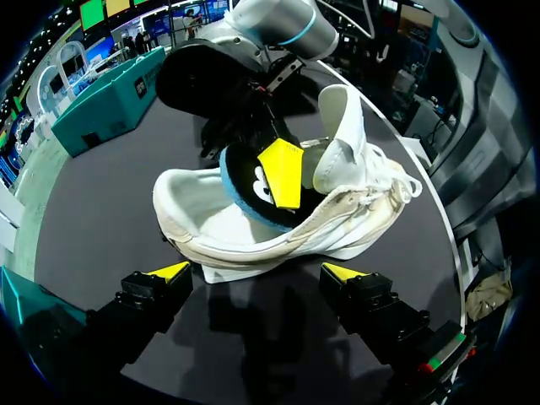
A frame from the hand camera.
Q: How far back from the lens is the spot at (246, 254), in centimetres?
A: I'd say 11.0 centimetres.
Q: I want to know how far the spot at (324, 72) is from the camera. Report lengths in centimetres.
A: Somewhere near 50.4 centimetres.
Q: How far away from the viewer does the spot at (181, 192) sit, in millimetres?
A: Estimated at 113 millimetres.
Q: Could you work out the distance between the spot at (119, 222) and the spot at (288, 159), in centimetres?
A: Roughly 26.0 centimetres.
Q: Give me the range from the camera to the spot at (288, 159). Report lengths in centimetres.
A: Somewhere near 10.3 centimetres.
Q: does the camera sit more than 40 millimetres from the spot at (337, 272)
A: Yes.
